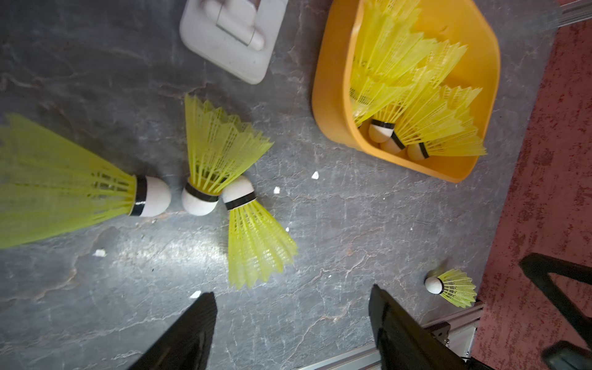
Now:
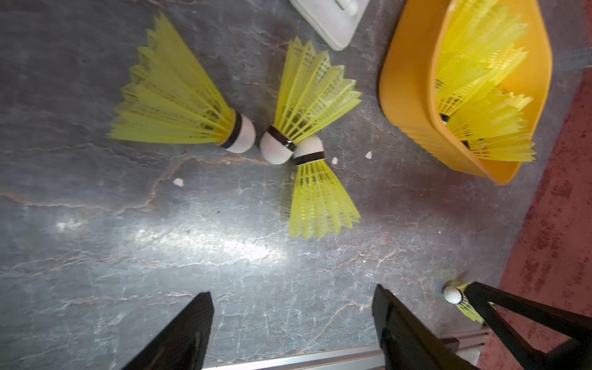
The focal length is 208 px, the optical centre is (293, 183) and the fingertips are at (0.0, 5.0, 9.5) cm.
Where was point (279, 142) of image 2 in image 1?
[195, 197]
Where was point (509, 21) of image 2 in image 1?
[414, 39]
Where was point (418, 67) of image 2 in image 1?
[335, 93]
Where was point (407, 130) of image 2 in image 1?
[349, 146]
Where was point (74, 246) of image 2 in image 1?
out of view
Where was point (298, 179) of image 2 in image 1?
[232, 222]
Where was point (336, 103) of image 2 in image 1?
[242, 153]
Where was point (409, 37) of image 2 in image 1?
[328, 57]
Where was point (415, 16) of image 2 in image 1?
[332, 34]
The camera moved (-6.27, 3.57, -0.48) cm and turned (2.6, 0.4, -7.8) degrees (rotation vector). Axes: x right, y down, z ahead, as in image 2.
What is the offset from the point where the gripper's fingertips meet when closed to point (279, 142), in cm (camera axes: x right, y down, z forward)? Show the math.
In image 1: (195, 197)
Lens distortion: small
Corrected for the turn = (195, 197) rotated by (-2.6, -0.4, 7.8) degrees = (191, 193)
Disparity in x = 191 − 279 = -88 px
Pixels from centre = 191 − 293 = -102 px
Depth = (focal length × move right − pixels from centre × move ahead) / disparity = (208 × (-6.27) − (-102) × (-0.48)) / (-88) = (-1304.16 − 48.96) / (-88) = -1353.12 / (-88) = 15.4 cm
Right of the camera ≈ -1.0 cm
Down from the camera ≈ -2.8 cm
From the fingertips = (right, down, depth) − fingertips = (-1.0, -2.8, 15.4) − (0.0, 5.0, 9.5) = (-1.0, -7.8, 5.9) cm
Between the fingers? no
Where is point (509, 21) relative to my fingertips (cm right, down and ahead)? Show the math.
In image 1: (414, 39)
Lens distortion: small
Corrected for the turn = (414, 39) rotated by (-2.6, -0.4, 7.8) degrees = (426, 70)
Disparity in x = 426 − 509 = -83 px
Pixels from centre = 426 − 293 = 133 px
Depth = (focal length × move right − pixels from centre × move ahead) / disparity = (208 × (-6.27) − 133 × (-0.48)) / (-83) = (-1304.16 − (-63.84)) / (-83) = -1240.32 / (-83) = 14.9 cm
Right of the camera ≈ 15.6 cm
Down from the camera ≈ -10.9 cm
From the fingertips = (right, down, depth) − fingertips = (15.6, -10.9, 14.9) − (0.0, 5.0, 9.5) = (15.6, -15.9, 5.4) cm
Between the fingers? no
